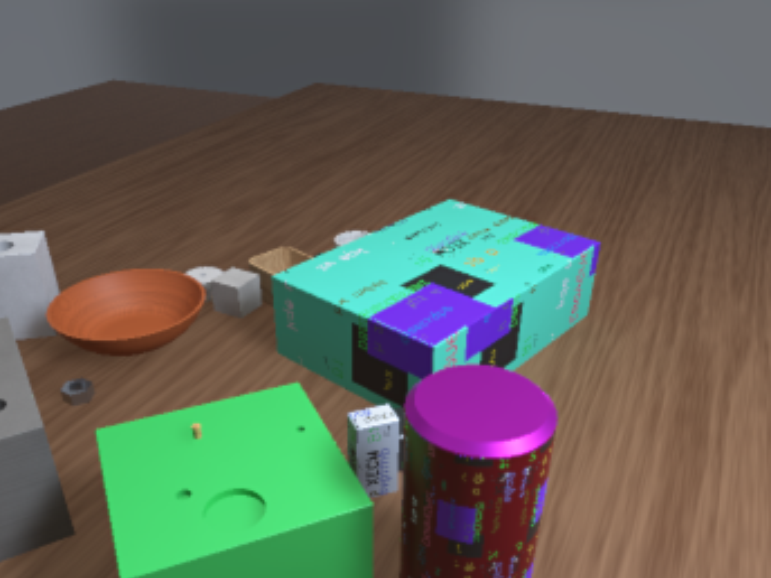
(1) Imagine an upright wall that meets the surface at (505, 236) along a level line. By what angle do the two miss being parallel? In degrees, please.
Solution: 90
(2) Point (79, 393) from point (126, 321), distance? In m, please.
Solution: 0.115
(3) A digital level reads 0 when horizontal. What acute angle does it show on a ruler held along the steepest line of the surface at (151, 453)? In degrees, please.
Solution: 0
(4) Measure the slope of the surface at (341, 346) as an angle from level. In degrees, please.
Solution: 90
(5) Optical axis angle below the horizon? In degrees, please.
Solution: 27
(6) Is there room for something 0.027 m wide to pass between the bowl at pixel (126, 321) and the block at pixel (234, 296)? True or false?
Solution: false
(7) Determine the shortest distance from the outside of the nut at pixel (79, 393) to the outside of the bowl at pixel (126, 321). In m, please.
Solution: 0.025
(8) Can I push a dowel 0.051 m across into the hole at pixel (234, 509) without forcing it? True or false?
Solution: false
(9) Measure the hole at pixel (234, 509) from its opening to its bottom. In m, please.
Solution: 0.004
